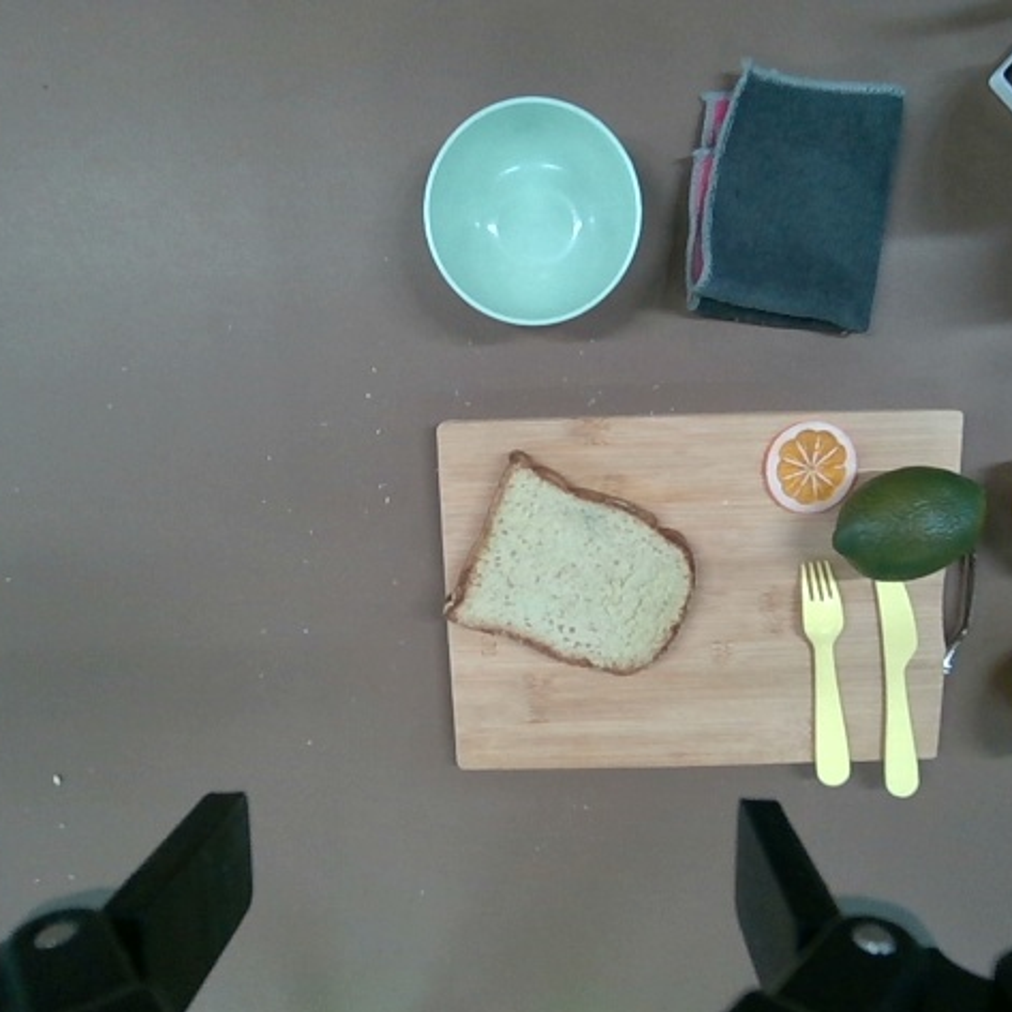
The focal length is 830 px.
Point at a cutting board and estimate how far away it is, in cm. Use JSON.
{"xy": [724, 700], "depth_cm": 56.0}
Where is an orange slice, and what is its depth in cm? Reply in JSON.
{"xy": [809, 461], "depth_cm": 51.8}
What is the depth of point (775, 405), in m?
0.528
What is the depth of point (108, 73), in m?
0.495
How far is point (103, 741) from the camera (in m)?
0.587
